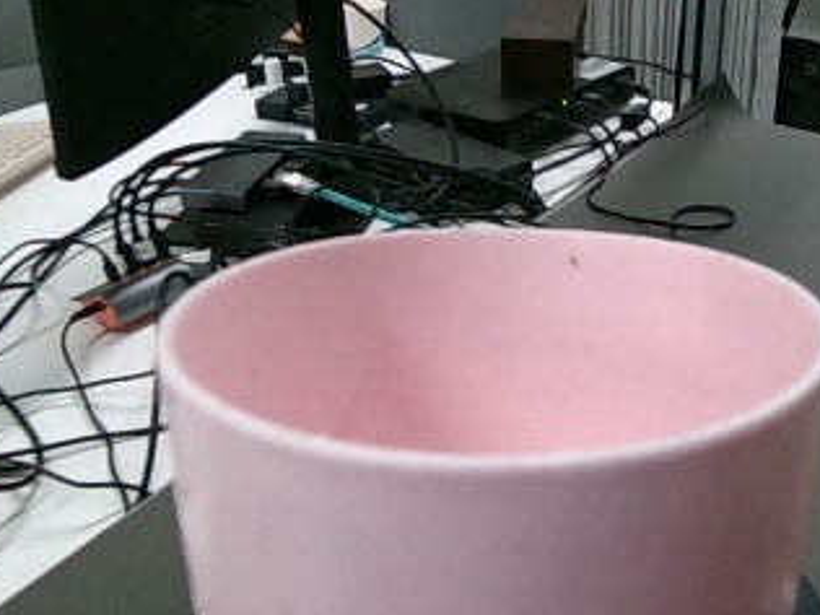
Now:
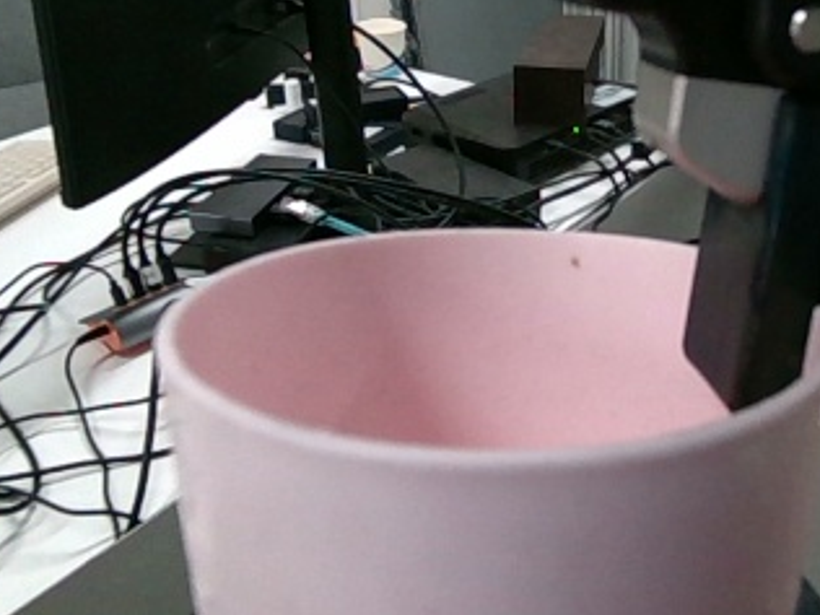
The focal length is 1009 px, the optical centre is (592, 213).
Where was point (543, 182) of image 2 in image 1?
[534, 154]
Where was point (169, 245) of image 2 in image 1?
[161, 220]
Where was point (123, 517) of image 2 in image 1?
[131, 489]
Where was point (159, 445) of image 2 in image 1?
[164, 419]
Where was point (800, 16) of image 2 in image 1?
moved
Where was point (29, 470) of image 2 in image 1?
[30, 447]
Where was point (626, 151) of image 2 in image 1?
[615, 123]
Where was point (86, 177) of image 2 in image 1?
[80, 149]
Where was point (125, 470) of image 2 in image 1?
[131, 444]
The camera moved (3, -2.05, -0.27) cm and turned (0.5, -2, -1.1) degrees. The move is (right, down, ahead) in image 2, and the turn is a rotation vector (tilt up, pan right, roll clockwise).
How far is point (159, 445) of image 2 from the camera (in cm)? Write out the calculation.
Match in image 1: (164, 419)
Lens distortion: small
Corrected for the turn = (164, 419) rotated by (-0.5, 2, 1.1) degrees = (200, 417)
Shift in x = 200 − 159 = 41 px
Pixels from centre = 200 − 592 = -392 px
Depth = (focal length × move right − pixels from centre × move ahead) / shift = (1009 × 3 − (-392) × (-0.27)) / 41 = (3027 − 105.84) / 41 = 2921.16 / 41 = 71.2 cm
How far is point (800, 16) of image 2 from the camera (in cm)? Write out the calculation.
Match in image 1: it moved, so can't triangulate
Depth ≈ 10.9 cm
